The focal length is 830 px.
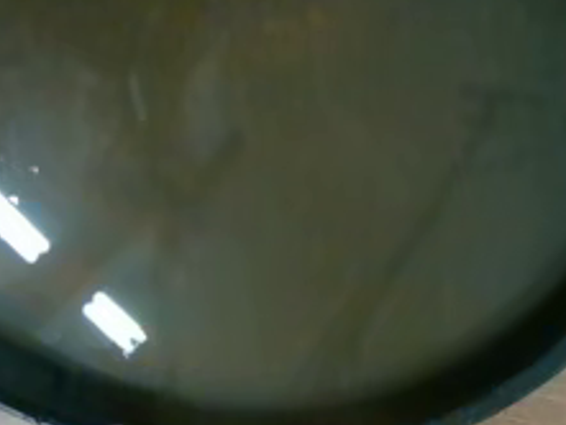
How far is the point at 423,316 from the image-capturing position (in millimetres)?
269

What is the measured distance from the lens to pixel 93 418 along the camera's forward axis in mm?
335

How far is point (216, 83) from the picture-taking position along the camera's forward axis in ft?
0.856

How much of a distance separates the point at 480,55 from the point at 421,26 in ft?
0.060

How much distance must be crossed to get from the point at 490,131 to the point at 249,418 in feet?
0.474

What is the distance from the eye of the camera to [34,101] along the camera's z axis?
0.955ft

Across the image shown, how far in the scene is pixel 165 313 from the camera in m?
0.312

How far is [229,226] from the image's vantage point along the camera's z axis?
0.930 feet

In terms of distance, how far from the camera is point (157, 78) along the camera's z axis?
26.8cm

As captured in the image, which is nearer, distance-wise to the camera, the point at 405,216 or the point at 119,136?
the point at 405,216

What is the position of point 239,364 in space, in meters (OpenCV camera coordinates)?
(-0.014, 0.054, 0.310)

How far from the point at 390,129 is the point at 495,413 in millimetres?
99

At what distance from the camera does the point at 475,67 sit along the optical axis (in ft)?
0.739

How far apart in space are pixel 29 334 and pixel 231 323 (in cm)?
8.8

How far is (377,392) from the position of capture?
0.947 feet

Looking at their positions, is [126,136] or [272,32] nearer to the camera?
[272,32]

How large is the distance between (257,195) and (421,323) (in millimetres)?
67

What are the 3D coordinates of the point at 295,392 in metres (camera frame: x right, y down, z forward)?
(0.006, 0.064, 0.305)

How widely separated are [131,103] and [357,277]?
9.1 cm

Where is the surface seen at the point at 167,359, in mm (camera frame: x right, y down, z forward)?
(-40, 54, 322)

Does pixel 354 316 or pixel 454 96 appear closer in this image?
pixel 454 96
